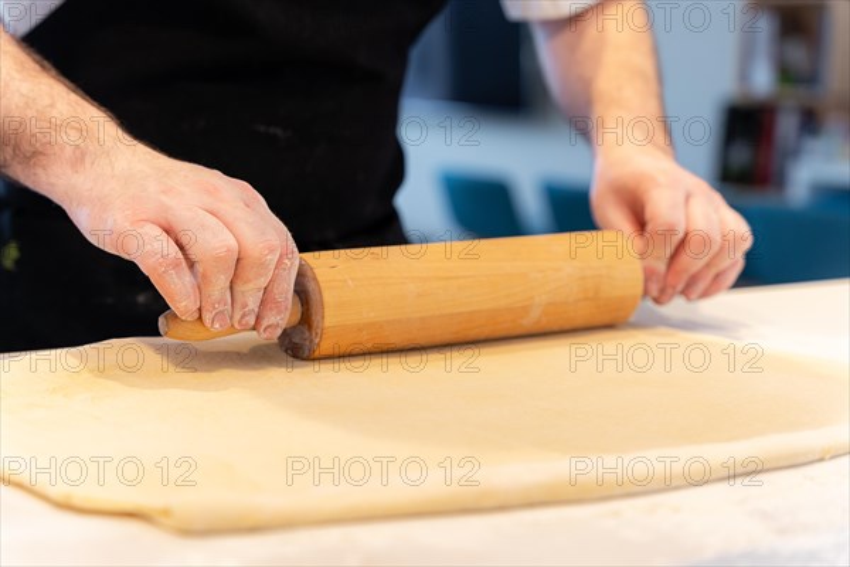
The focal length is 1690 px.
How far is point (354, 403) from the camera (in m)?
1.027
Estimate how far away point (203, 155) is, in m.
1.326
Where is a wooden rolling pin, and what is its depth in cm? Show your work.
Location: (449, 295)
Endpoints: (160, 325), (641, 274)
Size in the image = √((641 − 160)² + (325 − 274)²) = 484 px
True size ≈ 33.0 cm
Depth = focal length × true size ÷ size in the image = 1690 × 33.0 ÷ 484 = 115.2 cm
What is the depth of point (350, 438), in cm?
96.6
